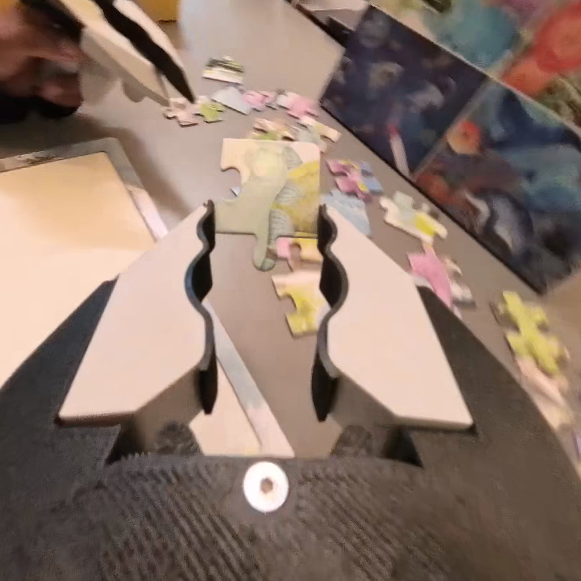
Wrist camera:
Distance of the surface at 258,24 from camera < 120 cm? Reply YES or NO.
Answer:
YES
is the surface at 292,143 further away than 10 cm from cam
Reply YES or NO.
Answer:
YES
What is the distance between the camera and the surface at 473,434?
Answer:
Approximately 7 cm
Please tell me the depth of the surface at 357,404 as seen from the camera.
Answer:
Approximately 7 cm
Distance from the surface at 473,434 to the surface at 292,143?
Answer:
Approximately 13 cm
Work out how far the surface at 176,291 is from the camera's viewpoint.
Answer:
Approximately 9 cm
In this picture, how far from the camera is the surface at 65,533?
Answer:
Approximately 5 cm
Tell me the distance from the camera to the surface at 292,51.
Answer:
Approximately 46 cm
